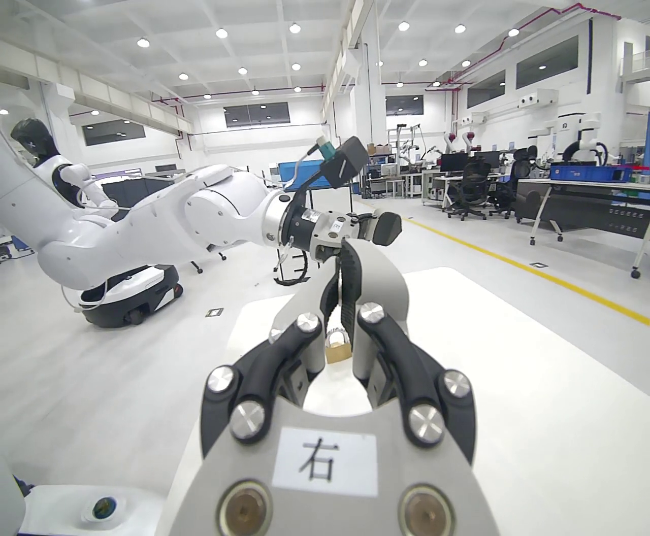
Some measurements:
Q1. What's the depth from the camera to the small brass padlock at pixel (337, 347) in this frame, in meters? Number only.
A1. 0.41

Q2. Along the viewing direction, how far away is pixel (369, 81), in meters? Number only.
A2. 4.87

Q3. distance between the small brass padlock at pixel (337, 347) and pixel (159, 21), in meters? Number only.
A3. 5.80

